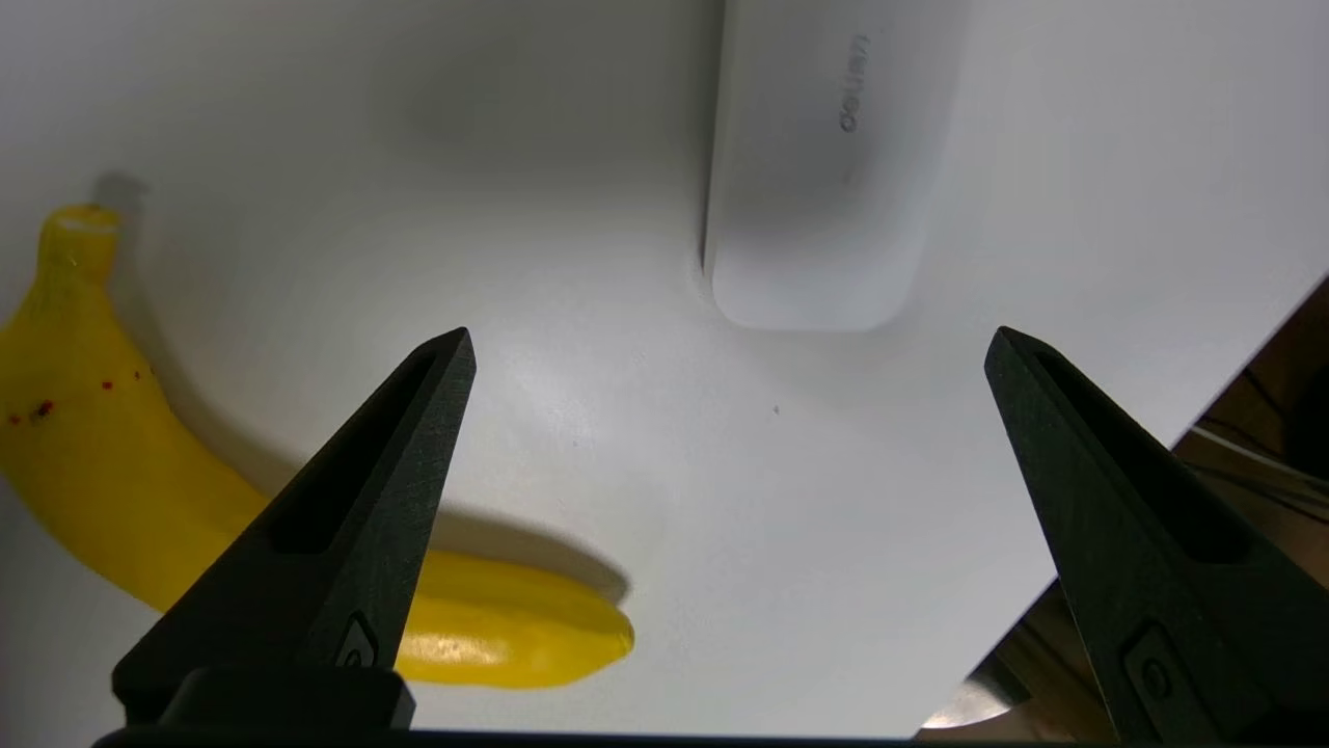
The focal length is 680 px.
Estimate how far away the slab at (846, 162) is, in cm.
19.3
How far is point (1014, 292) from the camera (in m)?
0.240
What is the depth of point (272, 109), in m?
0.177
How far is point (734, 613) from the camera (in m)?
0.262
